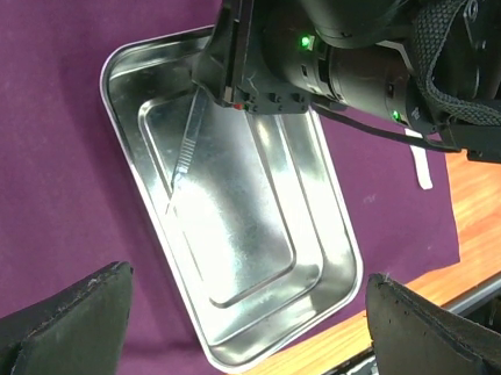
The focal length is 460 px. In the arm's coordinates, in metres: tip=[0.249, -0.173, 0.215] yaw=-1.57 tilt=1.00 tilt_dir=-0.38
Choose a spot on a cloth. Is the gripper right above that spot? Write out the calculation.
Cloth: at (5, 197)
Spot straight below the gripper: (108, 249)
Error right in the picture ≈ -0.068 m
Error up in the picture ≈ 0.033 m
Picture right, in the arm's axes = (cos(yaw), sin(yaw)) = (cos(-1.57), sin(-1.57)) = (0.001, -1.000)
Picture up, in the arm's axes = (-sin(yaw), cos(yaw)) = (1.000, 0.001)
Move = error right · picture right + error up · picture up = -0.068 · (0.001, -1.000) + 0.033 · (1.000, 0.001) = (0.033, 0.068) m
New position = tip + move = (0.249, -0.173) + (0.033, 0.068) = (0.282, -0.105) m
Length of the move = √(0.033² + 0.068²) = 0.076 m
Lined up (within 0.02 m)? 0.076 ≥ 0.02, so no
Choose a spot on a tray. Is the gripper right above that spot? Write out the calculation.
Tray: at (256, 230)
Spot straight below the gripper: (108, 249)
Error right in the picture ≈ 0.123 m
Error up in the picture ≈ 0.017 m
Picture right, in the arm's axes = (cos(yaw), sin(yaw)) = (cos(-1.57), sin(-1.57)) = (0.001, -1.000)
Picture up, in the arm's axes = (-sin(yaw), cos(yaw)) = (1.000, 0.001)
Move = error right · picture right + error up · picture up = 0.123 · (0.001, -1.000) + 0.017 · (1.000, 0.001) = (0.017, -0.123) m
New position = tip + move = (0.249, -0.173) + (0.017, -0.123) = (0.266, -0.296) m
Length of the move = √(0.017² + (-0.123)²) = 0.124 m
Lined up (within 0.02 m)? 0.124 ≥ 0.02, so no
